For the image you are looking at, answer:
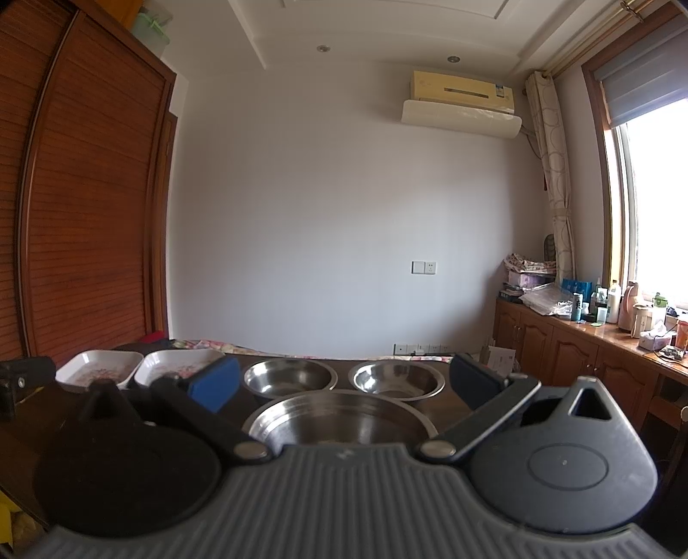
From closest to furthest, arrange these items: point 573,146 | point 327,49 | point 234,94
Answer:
1. point 573,146
2. point 327,49
3. point 234,94

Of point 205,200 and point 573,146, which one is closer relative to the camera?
point 573,146

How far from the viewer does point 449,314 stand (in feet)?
7.235

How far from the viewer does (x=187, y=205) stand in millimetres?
2191

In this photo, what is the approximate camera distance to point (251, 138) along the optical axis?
212.7cm

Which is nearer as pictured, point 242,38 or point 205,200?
point 242,38

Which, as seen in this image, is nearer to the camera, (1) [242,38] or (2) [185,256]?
(1) [242,38]

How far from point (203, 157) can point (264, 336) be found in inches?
57.46

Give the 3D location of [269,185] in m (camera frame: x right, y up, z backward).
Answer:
(-0.564, 0.686, -2.160)

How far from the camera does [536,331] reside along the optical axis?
1601 mm

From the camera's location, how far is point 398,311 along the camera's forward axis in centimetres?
221.9

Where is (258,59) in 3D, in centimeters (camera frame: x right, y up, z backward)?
(-67.9, 168.6, -190.9)

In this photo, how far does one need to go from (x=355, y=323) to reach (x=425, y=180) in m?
1.131

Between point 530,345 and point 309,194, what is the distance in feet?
5.771

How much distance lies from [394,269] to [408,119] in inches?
42.35

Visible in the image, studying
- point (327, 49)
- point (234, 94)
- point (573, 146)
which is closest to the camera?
point (573, 146)

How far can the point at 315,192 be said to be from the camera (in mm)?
2156

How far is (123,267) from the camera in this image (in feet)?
3.483

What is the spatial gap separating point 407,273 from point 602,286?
4.346ft

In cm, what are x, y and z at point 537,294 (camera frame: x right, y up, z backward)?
(115.2, -8.0, -169.0)

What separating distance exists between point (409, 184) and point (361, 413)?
2034 millimetres

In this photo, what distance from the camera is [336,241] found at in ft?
7.172

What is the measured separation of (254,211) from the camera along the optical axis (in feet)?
7.157
